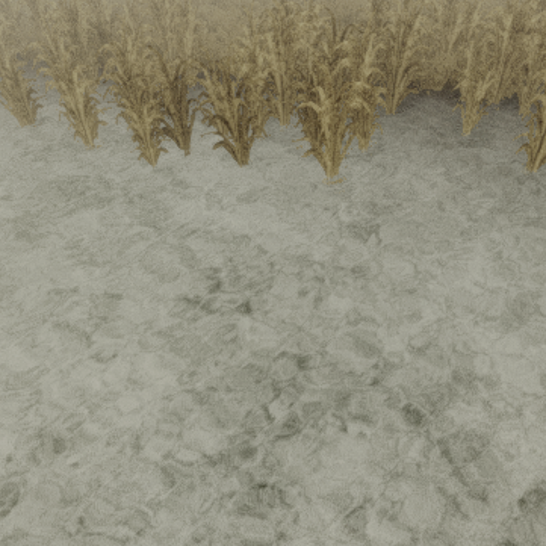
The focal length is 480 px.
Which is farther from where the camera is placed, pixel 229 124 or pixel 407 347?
pixel 229 124

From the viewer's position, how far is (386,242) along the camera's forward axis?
653cm

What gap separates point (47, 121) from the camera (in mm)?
9537

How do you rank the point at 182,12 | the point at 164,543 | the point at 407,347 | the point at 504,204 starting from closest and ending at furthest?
the point at 164,543, the point at 407,347, the point at 504,204, the point at 182,12

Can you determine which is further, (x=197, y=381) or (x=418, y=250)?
(x=418, y=250)

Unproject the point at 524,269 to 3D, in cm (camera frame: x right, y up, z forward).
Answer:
(310, 6, 608)

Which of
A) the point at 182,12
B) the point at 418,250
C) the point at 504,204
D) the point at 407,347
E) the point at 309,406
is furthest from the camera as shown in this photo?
the point at 182,12

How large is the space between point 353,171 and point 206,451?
488 cm

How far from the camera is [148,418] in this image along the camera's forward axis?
495 centimetres

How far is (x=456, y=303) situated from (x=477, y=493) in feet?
7.03

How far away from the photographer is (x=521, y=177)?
24.2ft

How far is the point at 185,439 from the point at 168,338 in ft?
4.14

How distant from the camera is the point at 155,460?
15.3 feet

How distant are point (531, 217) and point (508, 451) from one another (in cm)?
354

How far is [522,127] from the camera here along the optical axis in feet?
27.3

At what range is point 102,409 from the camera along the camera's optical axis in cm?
505

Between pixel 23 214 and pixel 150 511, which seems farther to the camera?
pixel 23 214

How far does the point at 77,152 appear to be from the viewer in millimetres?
8658

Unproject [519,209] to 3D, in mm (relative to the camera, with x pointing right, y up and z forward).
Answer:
(3463, 913, 6865)

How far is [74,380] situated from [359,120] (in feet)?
18.2

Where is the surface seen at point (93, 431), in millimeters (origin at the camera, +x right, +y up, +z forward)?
(-1797, -1566, 4884)

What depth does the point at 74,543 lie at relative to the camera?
420 centimetres

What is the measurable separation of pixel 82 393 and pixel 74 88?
17.2 feet
